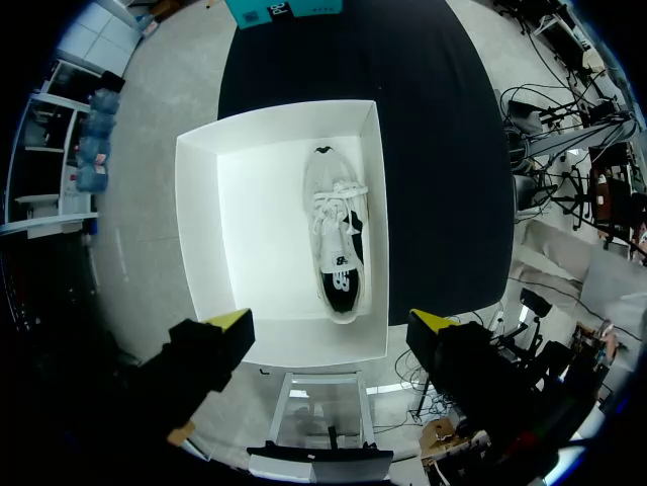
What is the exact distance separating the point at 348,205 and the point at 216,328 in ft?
0.93

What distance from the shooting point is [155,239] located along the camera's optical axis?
4.000 feet

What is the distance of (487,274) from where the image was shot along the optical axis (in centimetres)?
40.9

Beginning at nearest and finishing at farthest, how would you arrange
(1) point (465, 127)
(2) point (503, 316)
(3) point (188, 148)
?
1. (3) point (188, 148)
2. (1) point (465, 127)
3. (2) point (503, 316)

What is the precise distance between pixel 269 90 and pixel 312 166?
227 mm

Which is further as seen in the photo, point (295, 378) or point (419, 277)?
point (295, 378)

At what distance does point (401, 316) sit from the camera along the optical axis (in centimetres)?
42.6

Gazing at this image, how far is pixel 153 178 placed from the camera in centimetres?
115.1

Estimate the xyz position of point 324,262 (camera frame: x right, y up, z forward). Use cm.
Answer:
(-0.6, -3.5, 31.4)

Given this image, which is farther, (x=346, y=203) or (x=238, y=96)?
(x=238, y=96)

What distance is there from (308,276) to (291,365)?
175 mm

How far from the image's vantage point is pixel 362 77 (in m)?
0.36

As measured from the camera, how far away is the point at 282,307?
1.393ft

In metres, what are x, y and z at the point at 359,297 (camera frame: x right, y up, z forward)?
(0.050, -0.093, 0.330)

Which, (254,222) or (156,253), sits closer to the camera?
(254,222)

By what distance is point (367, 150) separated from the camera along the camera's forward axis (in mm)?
333

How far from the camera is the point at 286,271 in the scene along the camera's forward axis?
41.4 cm

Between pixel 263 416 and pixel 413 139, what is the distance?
2377 mm

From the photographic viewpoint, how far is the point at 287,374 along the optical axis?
134.0 centimetres

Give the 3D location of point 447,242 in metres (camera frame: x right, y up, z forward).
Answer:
(0.253, -0.008, 0.402)

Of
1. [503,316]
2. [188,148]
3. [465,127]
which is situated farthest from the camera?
[503,316]

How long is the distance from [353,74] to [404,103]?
0.13 meters

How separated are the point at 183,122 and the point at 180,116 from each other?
6.9cm
